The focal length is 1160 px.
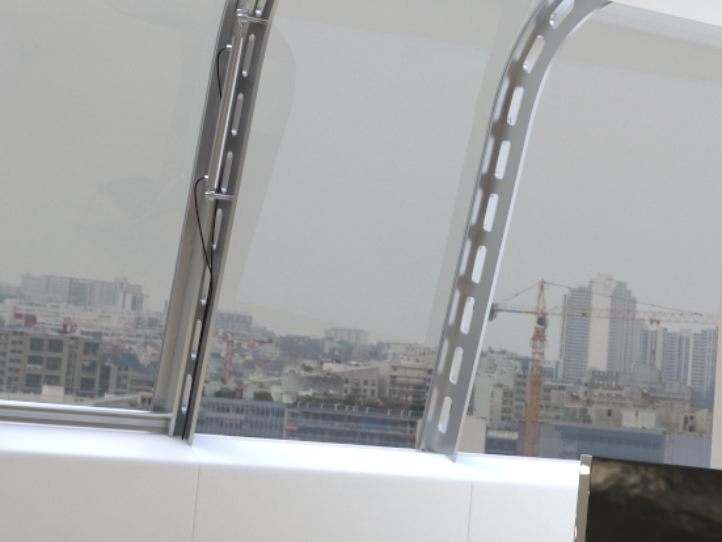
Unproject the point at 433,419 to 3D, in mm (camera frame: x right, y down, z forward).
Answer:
(412, 858, 6757)

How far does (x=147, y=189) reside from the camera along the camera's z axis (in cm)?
584

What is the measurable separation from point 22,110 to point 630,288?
3705mm

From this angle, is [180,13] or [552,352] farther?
[552,352]

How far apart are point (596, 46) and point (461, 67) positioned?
0.77 metres

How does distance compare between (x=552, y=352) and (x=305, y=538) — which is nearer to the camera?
(x=305, y=538)

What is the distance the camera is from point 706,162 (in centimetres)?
706

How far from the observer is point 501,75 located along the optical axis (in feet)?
21.0

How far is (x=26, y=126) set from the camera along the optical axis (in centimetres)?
554

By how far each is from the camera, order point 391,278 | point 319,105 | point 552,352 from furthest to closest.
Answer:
point 552,352, point 391,278, point 319,105

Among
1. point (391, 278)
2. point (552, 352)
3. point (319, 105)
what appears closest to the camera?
point (319, 105)

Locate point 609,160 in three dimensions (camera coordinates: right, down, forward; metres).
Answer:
(1.43, -0.64, 6.81)

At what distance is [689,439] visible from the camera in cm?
753

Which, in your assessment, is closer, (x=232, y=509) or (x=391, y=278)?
(x=232, y=509)

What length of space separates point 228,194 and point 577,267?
2.26 meters

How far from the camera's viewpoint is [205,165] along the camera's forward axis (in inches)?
232

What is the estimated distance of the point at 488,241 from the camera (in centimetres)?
645

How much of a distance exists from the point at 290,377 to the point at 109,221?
1.35m

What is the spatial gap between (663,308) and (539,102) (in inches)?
62.3

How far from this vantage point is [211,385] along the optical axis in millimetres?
6227

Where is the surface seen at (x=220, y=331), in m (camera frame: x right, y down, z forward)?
(-0.75, 0.33, 6.17)

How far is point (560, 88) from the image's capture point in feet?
21.5

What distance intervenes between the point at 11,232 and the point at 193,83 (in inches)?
46.2
